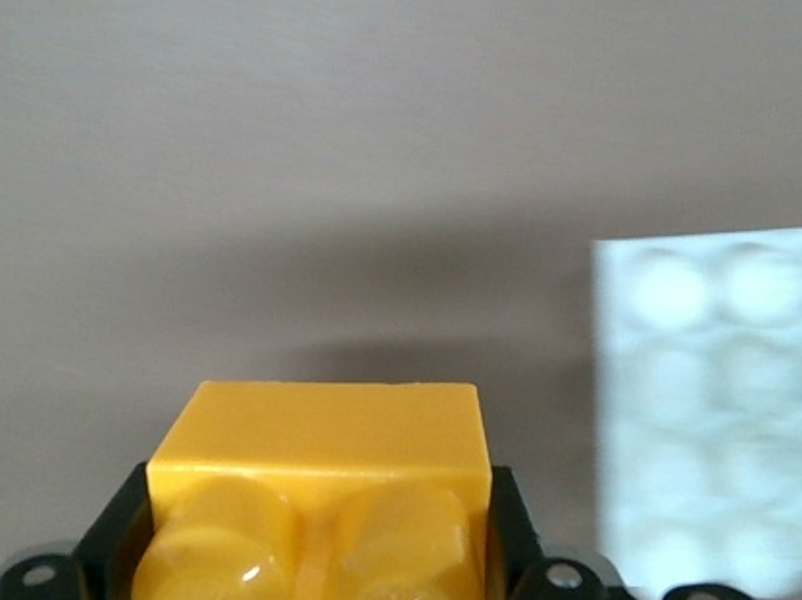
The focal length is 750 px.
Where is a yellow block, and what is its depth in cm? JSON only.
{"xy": [333, 499], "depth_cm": 12.8}
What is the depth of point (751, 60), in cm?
25.0
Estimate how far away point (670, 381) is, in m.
0.248
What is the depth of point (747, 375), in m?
0.247
